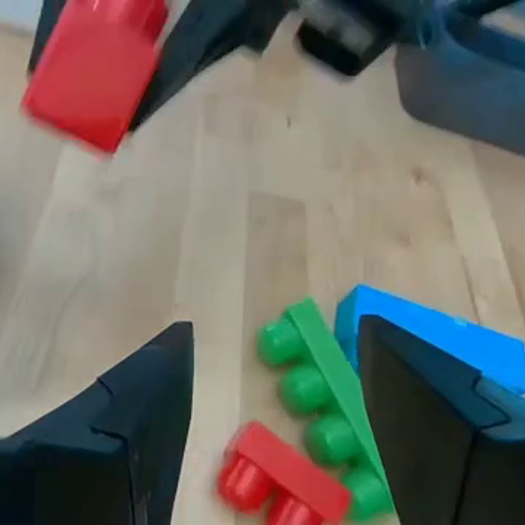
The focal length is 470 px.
At a constant speed, which of the green block at (x=320, y=384) or the red block at (x=96, y=64) would the camera reach sooner if heading straight for it?
Answer: the red block
To carry the green block at (x=320, y=384) over to the red block at (x=96, y=64), should the arm head toward the left side of the frame?
Answer: yes
When the green block at (x=320, y=384) is pulled away from the red block at (x=96, y=64), which side of the green block at (x=320, y=384) goes last, right or left?
Answer: left
A shout from the camera bounces off each object. Which of the red block at (x=96, y=64) or the green block at (x=320, y=384) sends its echo back slower?
Answer: the green block
